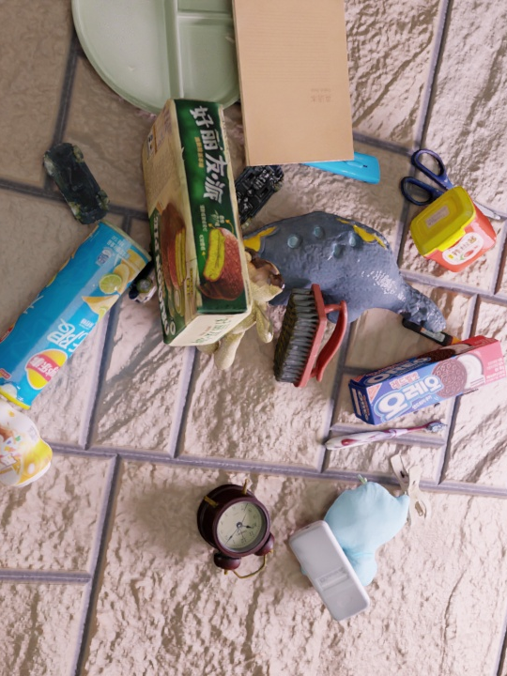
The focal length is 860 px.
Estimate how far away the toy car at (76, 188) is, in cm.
93.3
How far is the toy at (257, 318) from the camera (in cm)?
98.7
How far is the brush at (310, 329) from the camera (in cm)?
103.6
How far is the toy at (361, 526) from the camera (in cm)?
113.6
